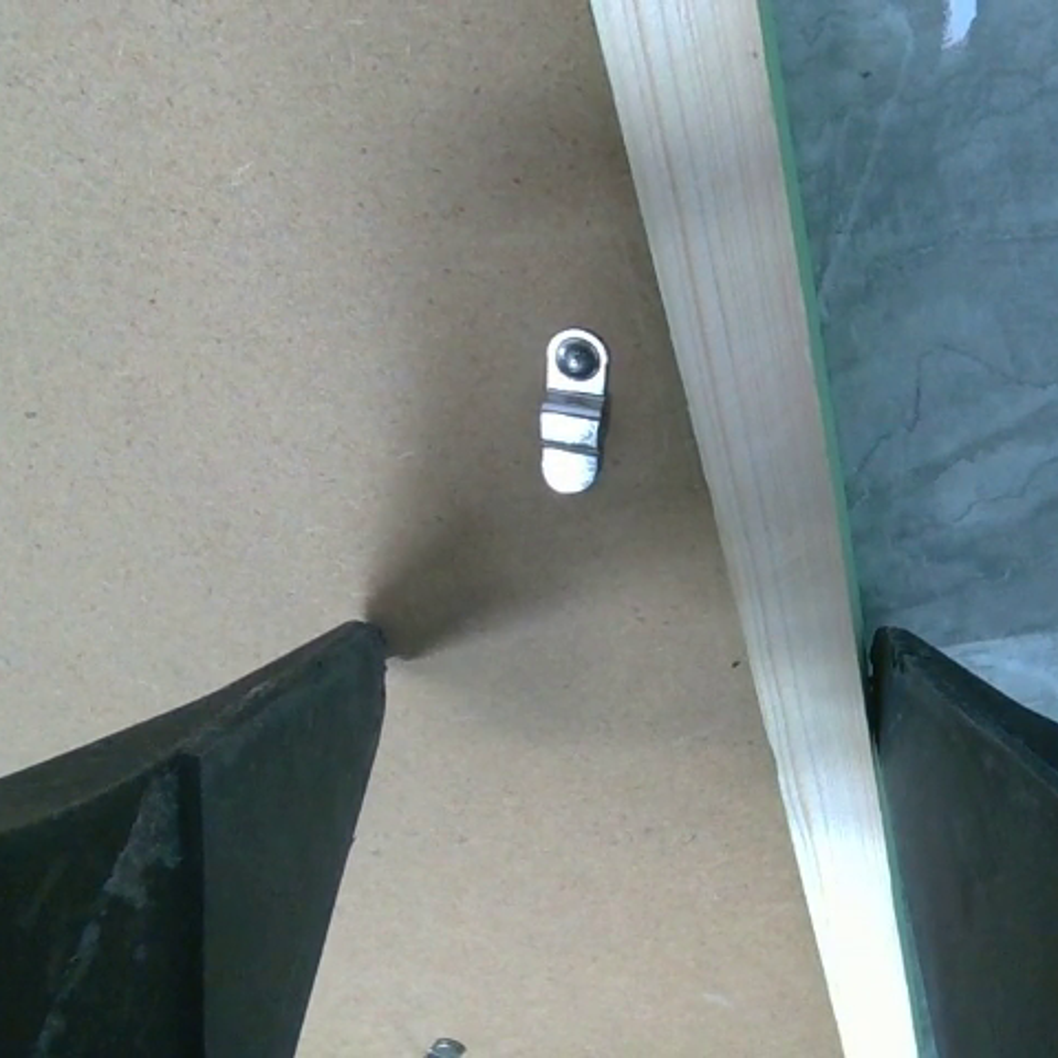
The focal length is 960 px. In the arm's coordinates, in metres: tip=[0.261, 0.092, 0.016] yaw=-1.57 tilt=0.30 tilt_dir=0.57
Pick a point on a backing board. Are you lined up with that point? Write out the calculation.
Backing board: pixel (106, 331)
Spot straight below the gripper: (628, 624)
Gap right in the image ≈ -0.075 m
Gap up in the image ≈ 0.046 m
Image right, in the arm's axes = (cos(yaw), sin(yaw)) = (cos(-1.57), sin(-1.57)) = (0.001, -1.000)
Image up, in the arm's axes = (-sin(yaw), cos(yaw)) = (1.000, 0.001)
Move = gap right × image right + gap up × image up = -0.075 × (0.001, -1.000) + 0.046 × (1.000, 0.001) = (0.046, 0.075) m
New position = tip + move = (0.261, 0.092) + (0.046, 0.075) = (0.307, 0.167) m
Length of the move = √(0.046² + 0.075²) = 0.088 m
Lined up (within 0.02 m)? 0.088 ≥ 0.02, so no
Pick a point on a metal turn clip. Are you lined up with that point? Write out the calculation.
Metal turn clip: pixel (578, 411)
Spot straight below the gripper: (628, 624)
Gap right in the image ≈ -0.007 m
Gap up in the image ≈ 0.038 m
Image right, in the arm's axes = (cos(yaw), sin(yaw)) = (cos(-1.57), sin(-1.57)) = (0.001, -1.000)
Image up, in the arm's axes = (-sin(yaw), cos(yaw)) = (1.000, 0.001)
Move = gap right × image right + gap up × image up = -0.007 × (0.001, -1.000) + 0.038 × (1.000, 0.001) = (0.038, 0.007) m
New position = tip + move = (0.261, 0.092) + (0.038, 0.007) = (0.299, 0.099) m
Length of the move = √(0.038² + 0.007²) = 0.039 m
Lined up (within 0.02 m)? 0.039 ≥ 0.02, so no
